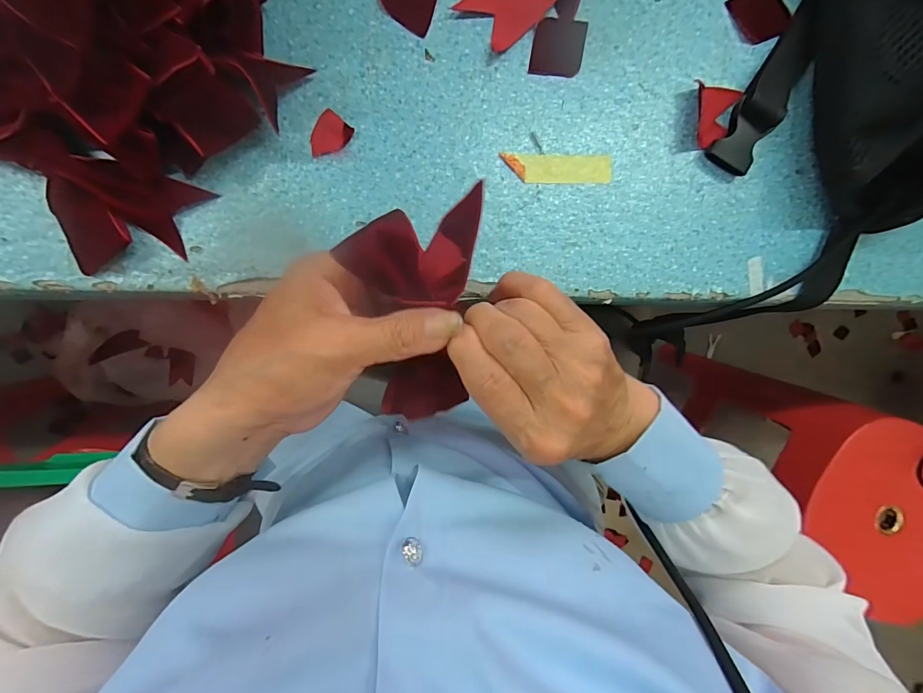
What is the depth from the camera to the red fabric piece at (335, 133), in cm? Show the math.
Edges: (343, 120), (312, 156)
Physical span across the view ~ 2.9 cm
Apparent span = sqrt((343 - 312)**2 + (156 - 120)**2) = 48 px
Focal length ~ 410 px
Distance = focal length * physical span / apparent span = 410 * 2.9 / 48 = 24.8 cm
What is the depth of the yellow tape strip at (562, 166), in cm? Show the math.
Edges: (501, 159), (612, 163)
Physical span across the view ~ 7.1 cm
Apparent span = sqrt((612 - 501)**2 + (163 - 159)**2) = 111 px
Distance = focal length * physical span / apparent span = 410 * 7.1 / 111 = 26.2 cm
